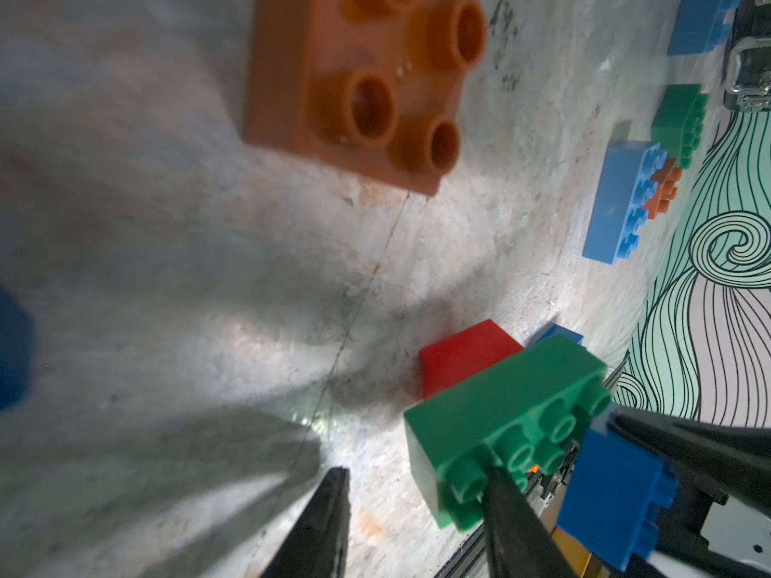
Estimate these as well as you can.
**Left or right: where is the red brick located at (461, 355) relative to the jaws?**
Easy: right.

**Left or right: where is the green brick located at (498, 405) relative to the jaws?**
Easy: right.

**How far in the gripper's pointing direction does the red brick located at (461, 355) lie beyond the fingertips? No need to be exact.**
About 3 cm along the axis.

